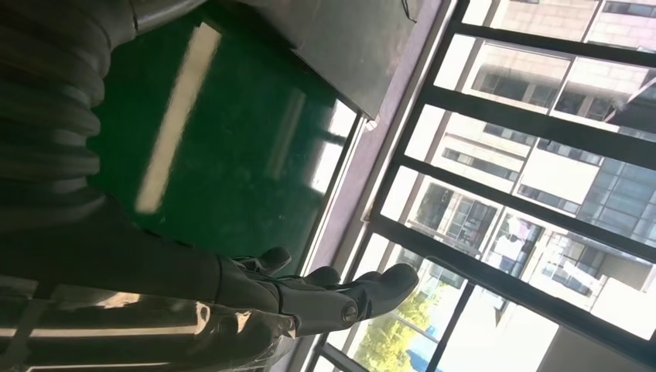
The camera sees point (654, 151) at a depth of one hundred eighty-five centimetres.
